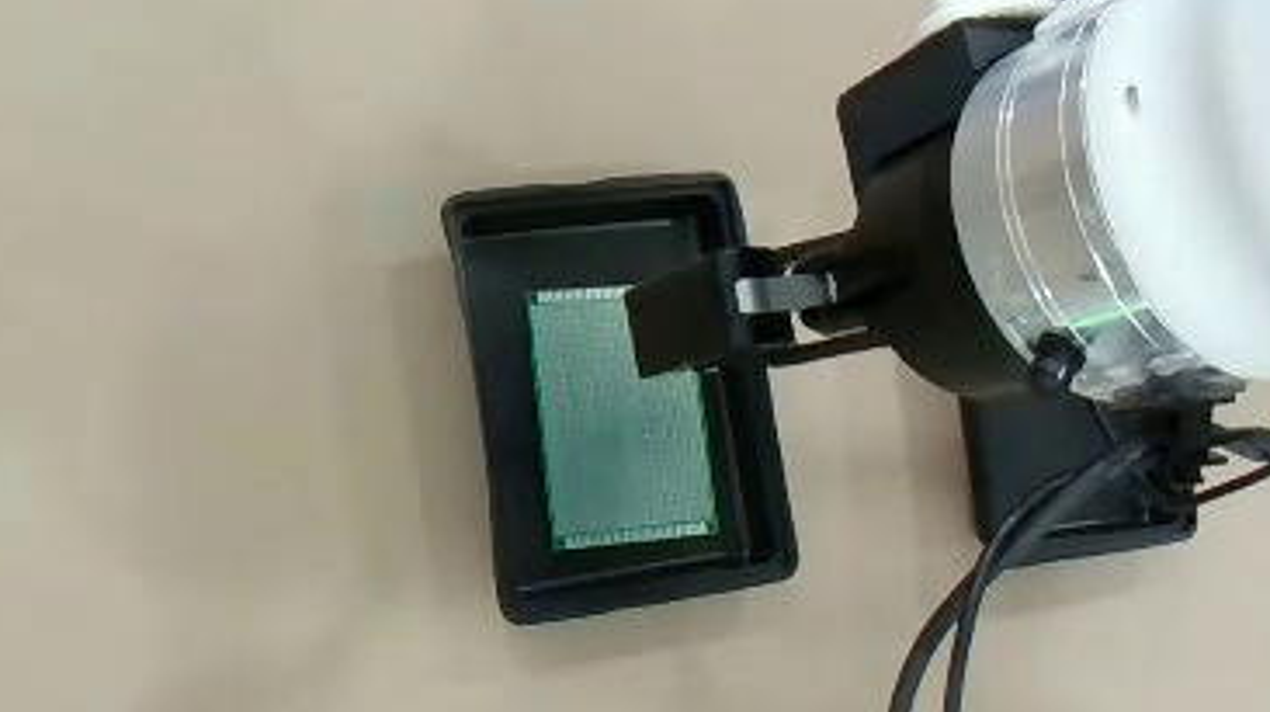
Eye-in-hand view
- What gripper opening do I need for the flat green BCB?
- 7.8 centimeters.
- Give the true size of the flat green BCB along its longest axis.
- 11.8 centimeters.
